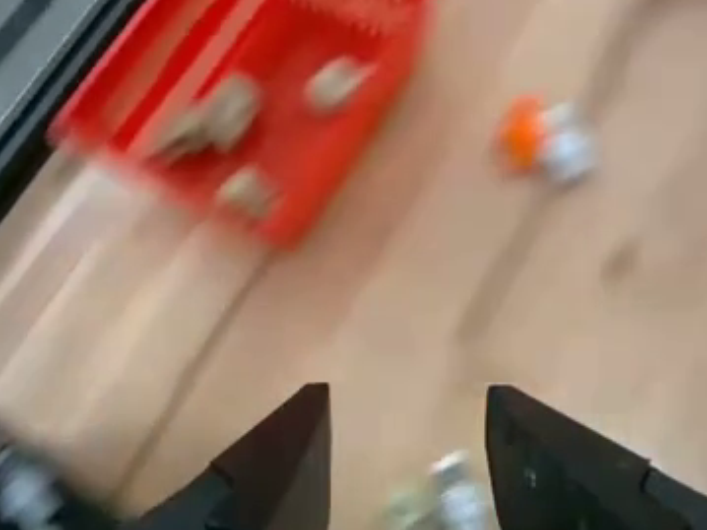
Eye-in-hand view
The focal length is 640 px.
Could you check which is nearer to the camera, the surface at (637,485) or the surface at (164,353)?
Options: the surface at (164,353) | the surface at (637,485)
the surface at (637,485)
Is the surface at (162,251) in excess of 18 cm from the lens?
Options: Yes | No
Yes
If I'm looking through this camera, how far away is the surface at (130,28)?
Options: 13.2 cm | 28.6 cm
28.6 cm
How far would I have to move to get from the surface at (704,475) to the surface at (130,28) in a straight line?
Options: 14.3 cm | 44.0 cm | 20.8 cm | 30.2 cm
30.2 cm
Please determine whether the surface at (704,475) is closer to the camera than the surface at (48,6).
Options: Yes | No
Yes
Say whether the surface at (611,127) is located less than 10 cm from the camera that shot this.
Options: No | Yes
No
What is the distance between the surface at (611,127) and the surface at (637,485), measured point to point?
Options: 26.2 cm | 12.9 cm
26.2 cm
